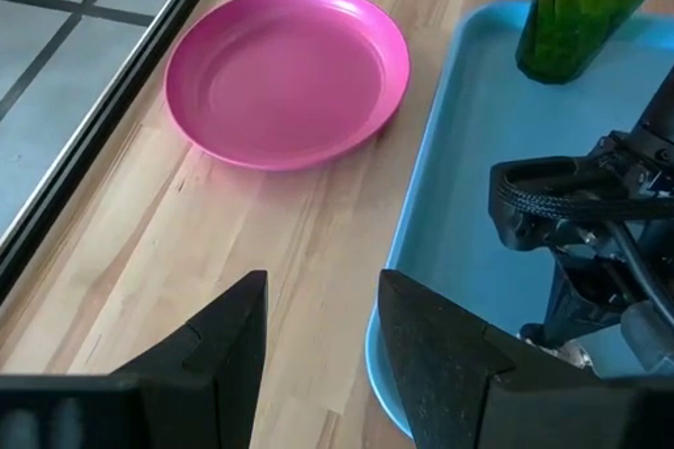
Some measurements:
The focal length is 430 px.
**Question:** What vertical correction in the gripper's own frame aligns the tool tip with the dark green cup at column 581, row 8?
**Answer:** You'd move 99 mm up.

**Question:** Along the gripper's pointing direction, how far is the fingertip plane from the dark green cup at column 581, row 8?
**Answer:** Roughly 289 mm.

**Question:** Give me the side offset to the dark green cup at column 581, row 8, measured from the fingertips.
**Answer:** Looks like 230 mm right.

